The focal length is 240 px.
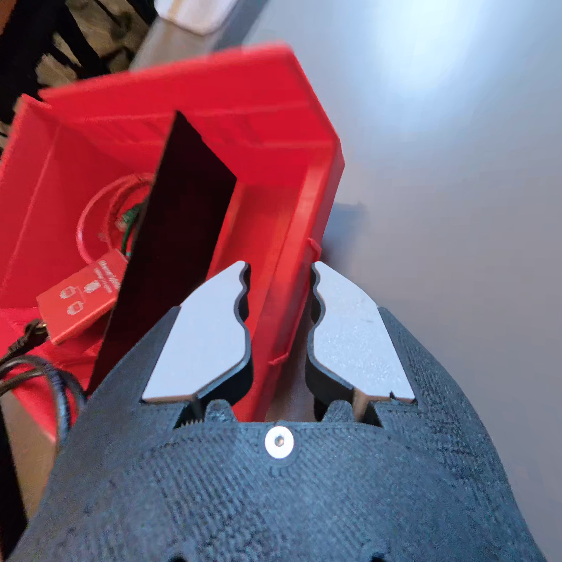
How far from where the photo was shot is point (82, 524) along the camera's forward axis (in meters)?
0.039

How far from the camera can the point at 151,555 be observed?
37mm

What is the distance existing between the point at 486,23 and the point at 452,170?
10.8 centimetres

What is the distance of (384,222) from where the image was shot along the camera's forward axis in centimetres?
17.3

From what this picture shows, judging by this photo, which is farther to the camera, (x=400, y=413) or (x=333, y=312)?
(x=333, y=312)

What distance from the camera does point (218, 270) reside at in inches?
8.75

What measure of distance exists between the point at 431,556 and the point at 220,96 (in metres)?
0.187

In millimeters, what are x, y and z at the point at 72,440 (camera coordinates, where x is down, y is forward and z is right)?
(36, 53, -47)

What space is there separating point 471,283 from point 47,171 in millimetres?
386

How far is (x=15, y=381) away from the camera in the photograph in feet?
0.466

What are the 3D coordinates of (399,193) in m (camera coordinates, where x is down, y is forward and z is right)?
(-0.063, 0.172, 0.086)

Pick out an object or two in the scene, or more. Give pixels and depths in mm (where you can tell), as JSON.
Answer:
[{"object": "black cord", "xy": [58, 392]}, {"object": "thin coiled cord", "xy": [91, 219]}, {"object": "red bin", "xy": [292, 274], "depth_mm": 141}, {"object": "small boxy switch", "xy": [80, 304], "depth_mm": 168}, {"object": "black divider", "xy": [182, 243], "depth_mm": 185}]

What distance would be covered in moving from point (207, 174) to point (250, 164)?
3.5 cm

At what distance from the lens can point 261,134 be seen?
0.502 feet

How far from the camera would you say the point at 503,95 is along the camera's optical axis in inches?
6.07

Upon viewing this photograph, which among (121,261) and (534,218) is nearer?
(534,218)

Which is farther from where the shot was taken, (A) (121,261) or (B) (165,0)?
(B) (165,0)

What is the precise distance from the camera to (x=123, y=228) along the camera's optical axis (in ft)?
0.885
